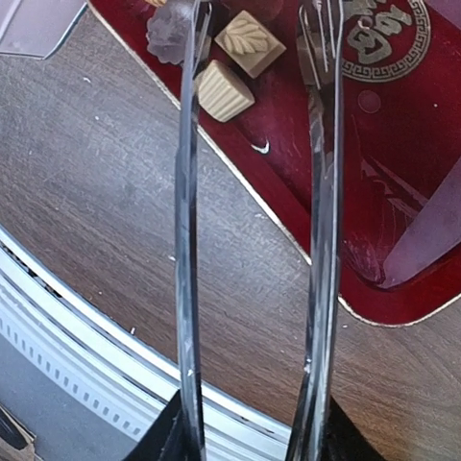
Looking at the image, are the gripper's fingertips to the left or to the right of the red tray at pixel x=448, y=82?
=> Left.
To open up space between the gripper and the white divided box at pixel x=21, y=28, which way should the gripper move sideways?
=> Right.
